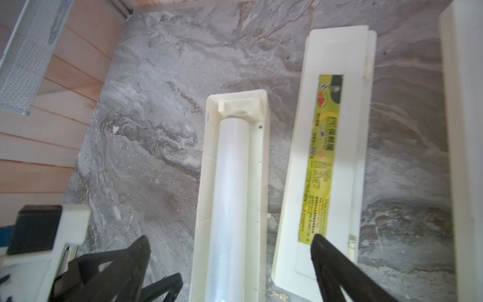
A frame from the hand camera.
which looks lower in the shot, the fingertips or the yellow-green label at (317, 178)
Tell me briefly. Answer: In the shot, the fingertips appear lower than the yellow-green label at (317, 178).
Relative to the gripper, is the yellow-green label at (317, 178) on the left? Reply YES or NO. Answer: NO
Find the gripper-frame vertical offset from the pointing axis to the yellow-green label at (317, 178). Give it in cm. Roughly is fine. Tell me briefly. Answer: Go 6 cm down.
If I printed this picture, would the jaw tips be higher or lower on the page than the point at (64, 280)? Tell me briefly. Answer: In the picture, the jaw tips appear higher than the point at (64, 280).
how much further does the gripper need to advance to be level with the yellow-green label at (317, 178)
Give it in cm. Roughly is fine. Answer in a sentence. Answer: For the fingertips to be even with the yellow-green label at (317, 178), the arm must advance 14 cm.
